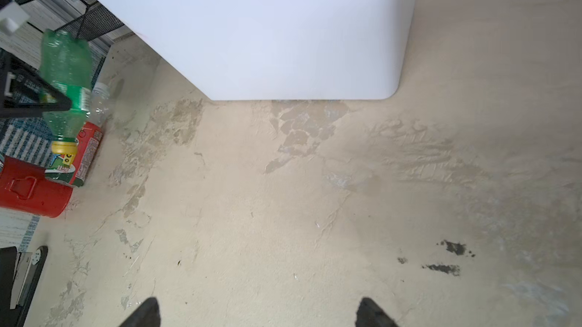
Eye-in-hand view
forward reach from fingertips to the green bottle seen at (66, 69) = 33.4 cm
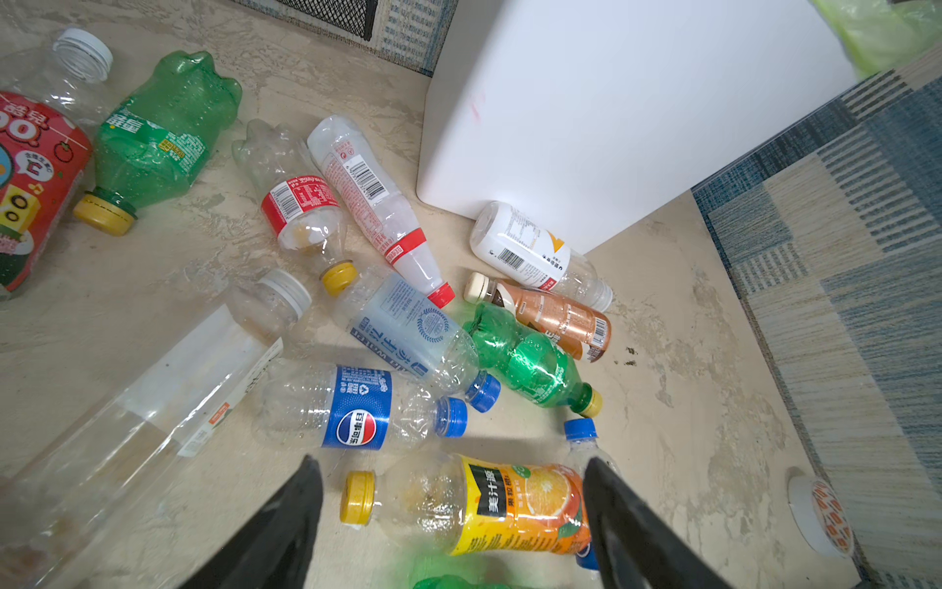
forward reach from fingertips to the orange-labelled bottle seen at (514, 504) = 8.8 cm
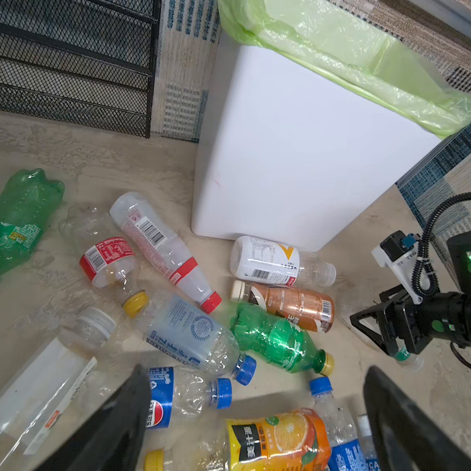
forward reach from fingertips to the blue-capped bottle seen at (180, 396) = 11.4 cm
